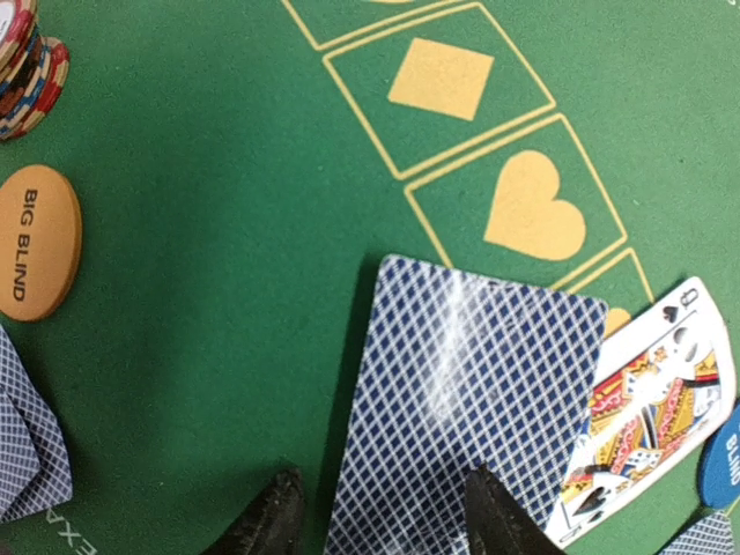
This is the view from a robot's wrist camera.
From where the picture was taken, the point at <406, 352> is about 0.09 m away.
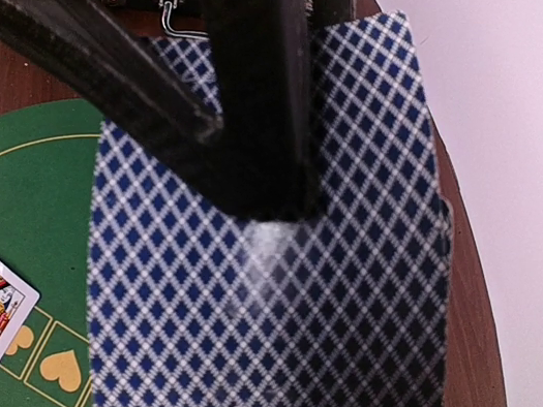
From where the picture was taken, the point at <36, 278> is about 0.21 m away.
